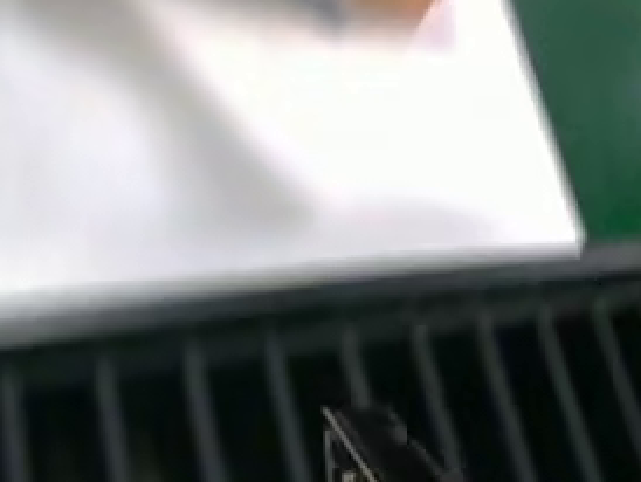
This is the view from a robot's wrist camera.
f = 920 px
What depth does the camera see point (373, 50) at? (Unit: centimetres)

73.0 cm

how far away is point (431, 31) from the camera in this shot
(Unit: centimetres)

75.6 cm

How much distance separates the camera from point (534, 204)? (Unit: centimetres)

70.8 cm

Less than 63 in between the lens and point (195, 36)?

Yes

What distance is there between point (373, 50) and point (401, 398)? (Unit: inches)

13.1 in

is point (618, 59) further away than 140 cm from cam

Yes

